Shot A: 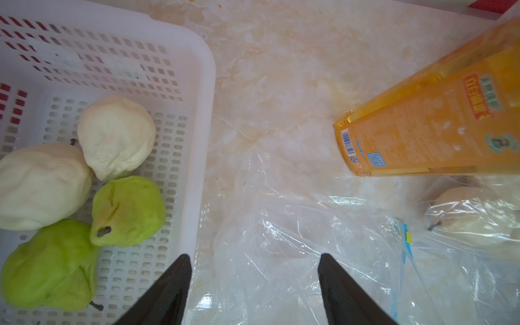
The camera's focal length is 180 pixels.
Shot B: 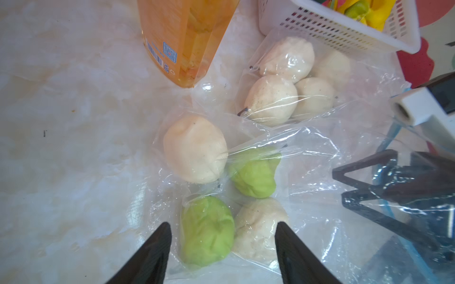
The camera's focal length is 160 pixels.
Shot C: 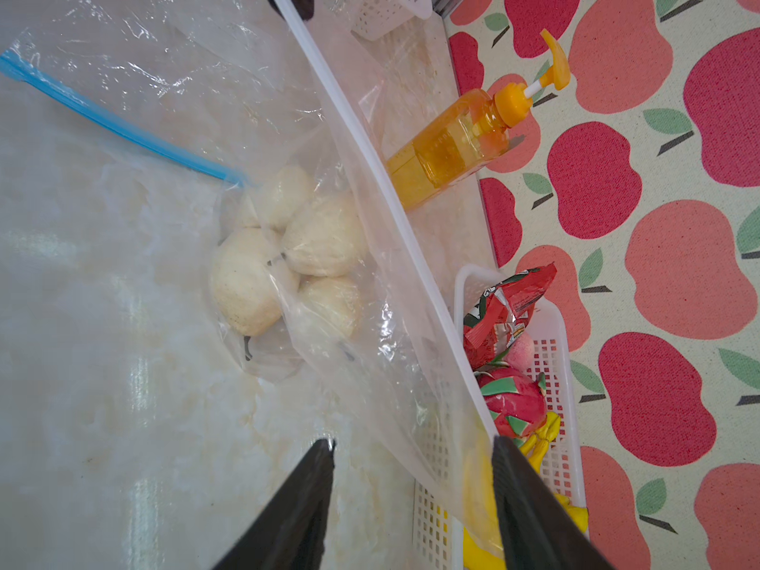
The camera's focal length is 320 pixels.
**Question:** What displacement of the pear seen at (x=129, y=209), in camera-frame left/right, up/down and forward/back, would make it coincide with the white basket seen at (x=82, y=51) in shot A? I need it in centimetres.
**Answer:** Left 5.2 centimeters, then up 14.6 centimeters, then forward 0.7 centimeters.

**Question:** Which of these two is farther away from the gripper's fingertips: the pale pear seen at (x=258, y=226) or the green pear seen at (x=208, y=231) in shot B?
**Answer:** The pale pear.

